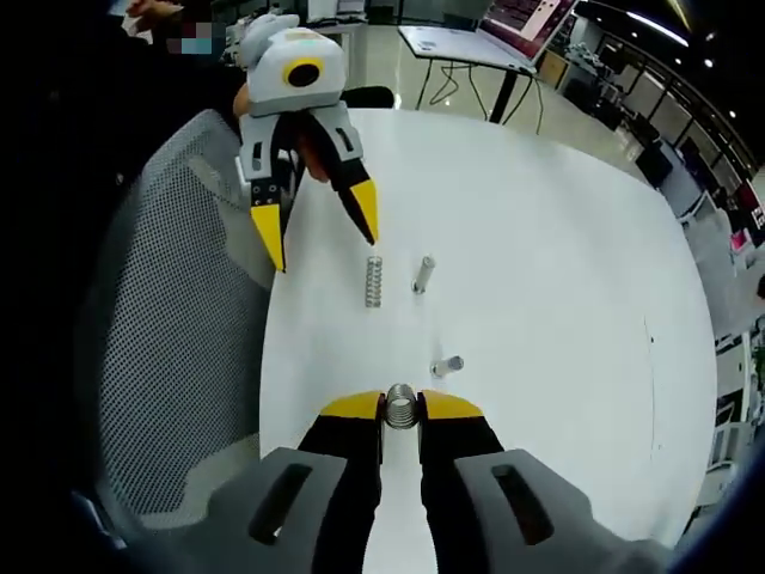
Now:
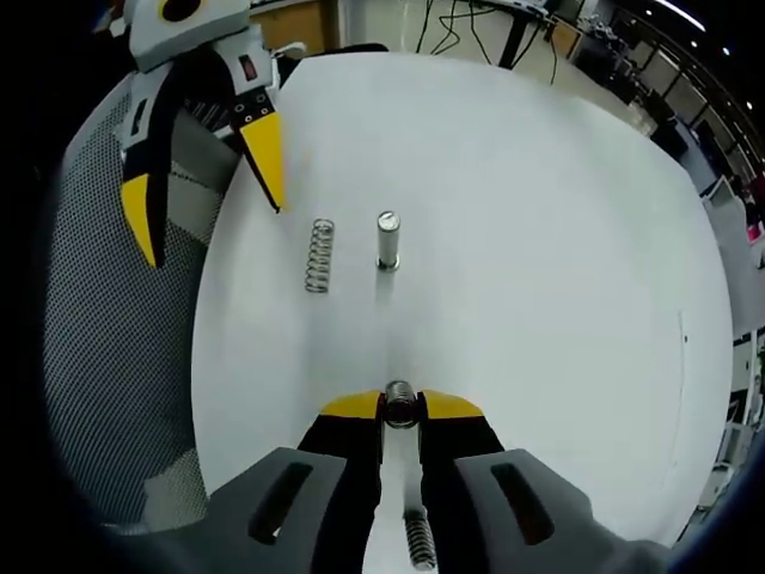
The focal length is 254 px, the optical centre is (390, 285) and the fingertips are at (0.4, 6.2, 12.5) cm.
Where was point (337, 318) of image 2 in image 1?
[387, 325]
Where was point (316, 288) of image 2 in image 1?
[373, 304]
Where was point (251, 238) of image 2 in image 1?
[318, 264]
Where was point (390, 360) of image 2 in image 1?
[420, 364]
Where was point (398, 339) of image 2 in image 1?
[427, 346]
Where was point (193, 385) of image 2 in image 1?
[262, 379]
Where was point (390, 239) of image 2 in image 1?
[426, 271]
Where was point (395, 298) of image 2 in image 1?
[425, 314]
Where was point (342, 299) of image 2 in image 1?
[389, 313]
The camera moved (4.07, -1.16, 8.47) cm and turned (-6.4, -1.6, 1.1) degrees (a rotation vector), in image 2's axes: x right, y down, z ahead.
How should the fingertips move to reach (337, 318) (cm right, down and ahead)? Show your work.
Match in image 1: (387, 325)
Lens distortion: small
Corrected for the turn = (387, 325) rotated by (6.4, 1.6, -1.1) degrees = (395, 296)
Parallax in x = 395 - 337 = 58 px
Pixels from centre = 395 - 390 = 5 px
Depth = (focal length · move right - pixels from centre · move ahead) / parallax = (254 · 4.07 - 5 · 8.47) / 58 = (1033.78 - 42.35) / 58 = 991.43 / 58 = 17.1 cm
Right of the camera = (x - centre x) · depth / focal length = (337 - 390) · 17.1 / 254 = -3.6 cm
Down from the camera = (y - centre y) · depth / focal length = (318 - 285) · 17.1 / 254 = 2.2 cm
From the fingertips = (right, down, depth) - fingertips = (-3.6, 2.2, 17.1) - (0.4, 6.2, 12.5) = (-4.0, -4.0, 4.6) cm
Between the fingers? no
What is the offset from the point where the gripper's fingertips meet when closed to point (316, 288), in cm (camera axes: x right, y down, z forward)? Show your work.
Match in image 1: (373, 304)
Lens distortion: small
Corrected for the turn = (373, 304) rotated by (6.4, 1.6, -1.1) degrees = (380, 276)
Parallax in x = 380 - 316 = 64 px
Pixels from centre = 380 - 390 = -10 px
Depth = (focal length · move right - pixels from centre · move ahead) / parallax = (254 · 4.07 - (-10) · 8.47) / 64 = (1033.78 - (-84.7)) / 64 = 1118.48 / 64 = 17.5 cm
Right of the camera ≈ -5.3 cm
Down from the camera ≈ 0.3 cm
From the fingertips = (right, down, depth) - fingertips = (-5.3, 0.3, 17.5) - (0.4, 6.2, 12.5) = (-5.7, -5.9, 5.0) cm
Between the fingers? no
